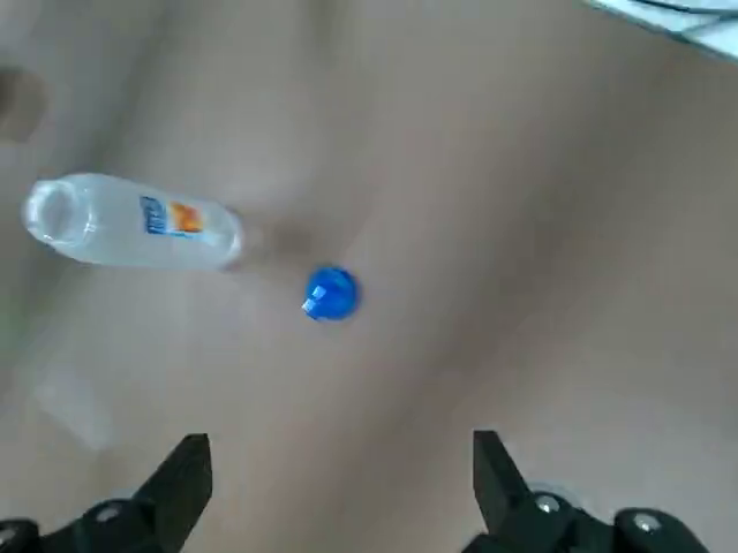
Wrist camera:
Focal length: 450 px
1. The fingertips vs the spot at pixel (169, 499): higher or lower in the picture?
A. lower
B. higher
B.
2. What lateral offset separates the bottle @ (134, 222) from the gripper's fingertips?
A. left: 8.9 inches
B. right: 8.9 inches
A.
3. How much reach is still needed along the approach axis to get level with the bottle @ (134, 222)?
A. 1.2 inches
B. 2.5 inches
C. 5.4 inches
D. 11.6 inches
D.
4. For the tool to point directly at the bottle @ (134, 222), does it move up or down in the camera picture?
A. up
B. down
A.
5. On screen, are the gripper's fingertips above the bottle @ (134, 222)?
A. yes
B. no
B.
